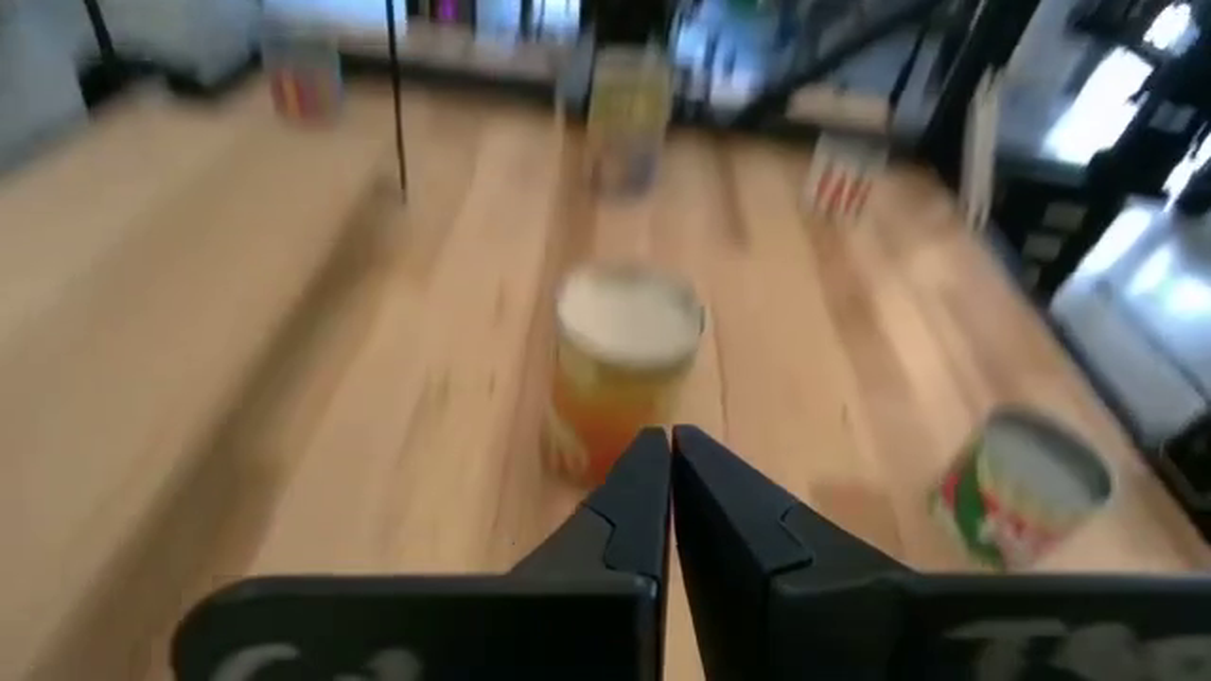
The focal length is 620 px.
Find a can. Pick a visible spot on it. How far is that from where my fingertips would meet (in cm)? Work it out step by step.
Where the fingertips would meet: pixel (668, 453), depth ≈ 11.0 cm
Can: pixel (629, 311), depth ≈ 26.4 cm
Forward = object depth − fingertip depth = 26.4 − 11.0 = 15.4 cm
Right of the fingertips ≈ -0.3 cm
Down from the fingertips ≈ -3.4 cm
Distance = √(forward² + right² + down²) = √(15.4² + (-0.3)² + (-3.4)²) = 15.8 cm
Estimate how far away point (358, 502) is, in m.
0.28
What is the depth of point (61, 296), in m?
0.29
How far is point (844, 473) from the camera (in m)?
0.34
